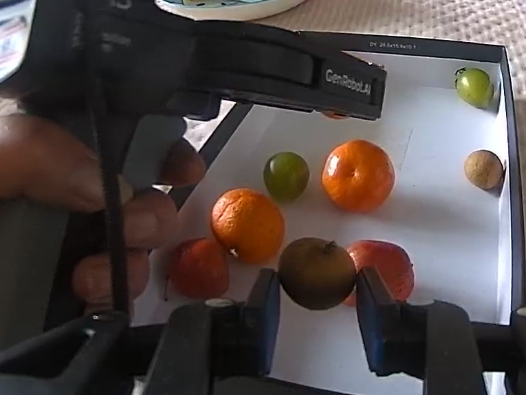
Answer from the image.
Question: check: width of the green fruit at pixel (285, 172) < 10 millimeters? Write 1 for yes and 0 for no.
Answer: 0

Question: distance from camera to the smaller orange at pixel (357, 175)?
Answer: Depth: 271 millimeters.

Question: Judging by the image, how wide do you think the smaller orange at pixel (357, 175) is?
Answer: That'd be about 39 millimeters.

